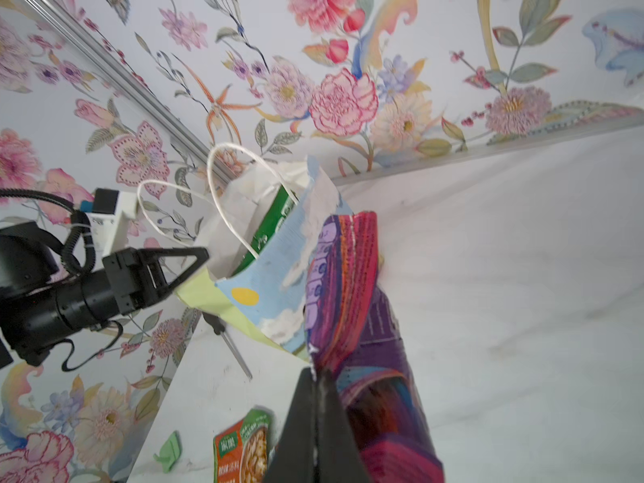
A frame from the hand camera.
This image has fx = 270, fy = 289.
Q: whats closer to the camera the surface at <315, 426> or the surface at <228, 192>
A: surface at <315, 426>
Q: whats closer to the camera the surface at <80, 113> or the surface at <466, 360>
A: surface at <466, 360>
Q: whats closer to the camera the surface at <130, 77> or the surface at <331, 400>
A: surface at <331, 400>
Q: what is distance of the surface at <379, 180> to the camera
In cm, please. Just the number.
A: 60.8
Q: dist the surface at <331, 400> to the surface at <130, 77> (cm)? Just the number.
A: 81.8
